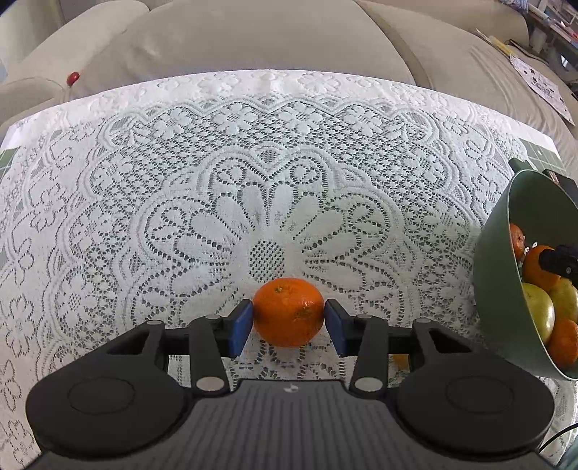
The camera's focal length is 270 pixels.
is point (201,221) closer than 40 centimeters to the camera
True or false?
true
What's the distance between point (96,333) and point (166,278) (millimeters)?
81 millimeters
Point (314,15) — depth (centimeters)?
47.8 centimeters
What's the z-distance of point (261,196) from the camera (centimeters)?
23.4 centimeters
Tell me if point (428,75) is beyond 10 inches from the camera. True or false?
true
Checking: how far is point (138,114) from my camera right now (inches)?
11.2 inches
